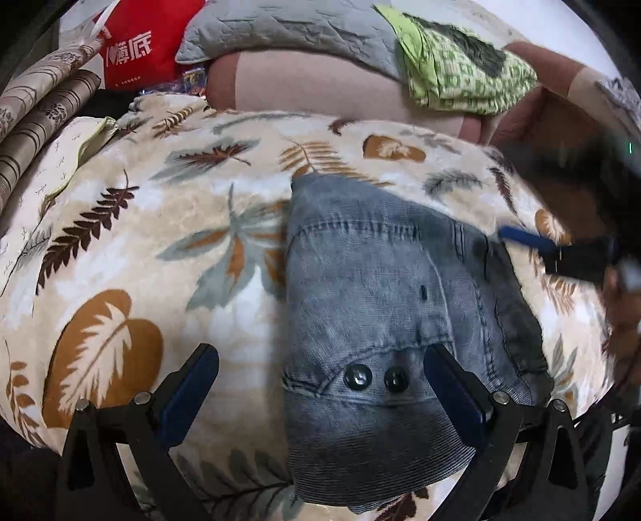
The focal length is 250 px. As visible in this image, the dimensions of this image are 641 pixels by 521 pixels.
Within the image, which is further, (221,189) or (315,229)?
(221,189)

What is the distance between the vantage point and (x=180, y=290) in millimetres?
176

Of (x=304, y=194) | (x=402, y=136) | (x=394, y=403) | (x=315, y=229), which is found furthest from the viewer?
(x=402, y=136)

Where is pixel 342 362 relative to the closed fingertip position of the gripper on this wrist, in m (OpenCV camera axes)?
(0.011, 0.008, -0.015)

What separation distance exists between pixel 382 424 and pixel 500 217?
376mm

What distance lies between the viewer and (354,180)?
211mm

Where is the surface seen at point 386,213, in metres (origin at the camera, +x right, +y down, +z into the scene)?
(0.052, -0.048, 0.183)

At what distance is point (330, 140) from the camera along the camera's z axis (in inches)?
15.26

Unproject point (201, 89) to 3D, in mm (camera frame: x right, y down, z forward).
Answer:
(-320, -503, 468)

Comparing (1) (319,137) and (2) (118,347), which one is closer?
(2) (118,347)

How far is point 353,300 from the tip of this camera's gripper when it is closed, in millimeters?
29

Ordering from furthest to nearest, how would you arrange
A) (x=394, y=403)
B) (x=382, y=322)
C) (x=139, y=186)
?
(x=139, y=186) → (x=382, y=322) → (x=394, y=403)

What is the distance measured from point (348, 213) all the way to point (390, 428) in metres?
0.145

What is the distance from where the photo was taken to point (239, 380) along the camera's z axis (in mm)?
145

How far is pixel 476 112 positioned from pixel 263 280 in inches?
29.31

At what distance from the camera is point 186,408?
0.229 ft

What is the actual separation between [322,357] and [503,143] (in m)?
0.886

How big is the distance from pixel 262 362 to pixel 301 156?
0.292 m

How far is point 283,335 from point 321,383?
0.065 m

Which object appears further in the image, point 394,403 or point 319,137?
point 319,137

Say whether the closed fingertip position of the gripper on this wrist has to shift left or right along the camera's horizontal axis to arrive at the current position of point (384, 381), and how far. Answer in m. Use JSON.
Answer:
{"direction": "right", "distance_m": 0.033}

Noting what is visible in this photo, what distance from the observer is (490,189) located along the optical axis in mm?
384

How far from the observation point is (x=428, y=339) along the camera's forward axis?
130 mm

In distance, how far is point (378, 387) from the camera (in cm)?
11.2

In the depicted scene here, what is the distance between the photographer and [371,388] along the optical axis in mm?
111

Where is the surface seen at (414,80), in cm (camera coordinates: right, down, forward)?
(23.6, -48.6, 43.6)

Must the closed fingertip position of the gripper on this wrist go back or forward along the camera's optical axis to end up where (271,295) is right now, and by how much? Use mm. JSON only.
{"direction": "forward", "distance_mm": 58}
